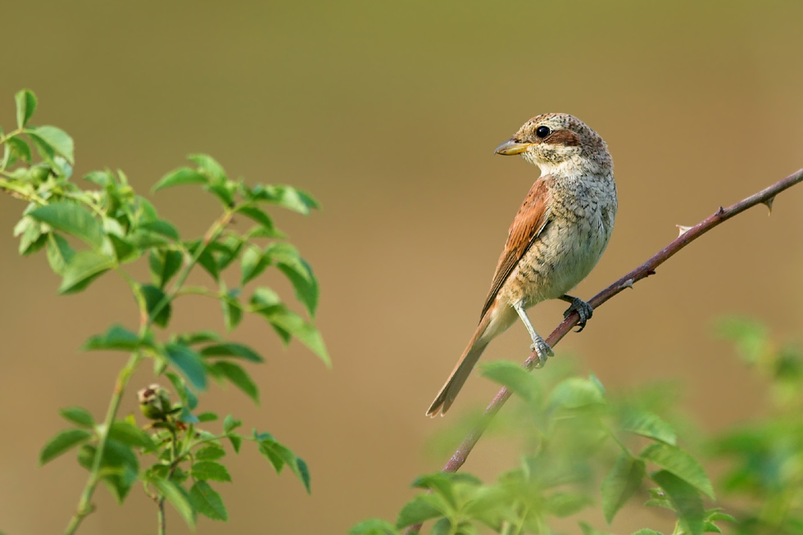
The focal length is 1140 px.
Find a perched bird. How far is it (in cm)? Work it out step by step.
Location: (545, 236)
Edge pixels: (442, 413), (589, 128)
Span in the image = √((589 - 442)² + (413 - 128)²) = 321 px
Physical span ≈ 16.5 cm
Depth = focal length · physical span / span in the image = 1140 · 16.5 / 321 = 58.6 cm
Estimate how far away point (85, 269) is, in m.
0.315
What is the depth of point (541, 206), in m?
0.580
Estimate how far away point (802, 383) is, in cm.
38.2
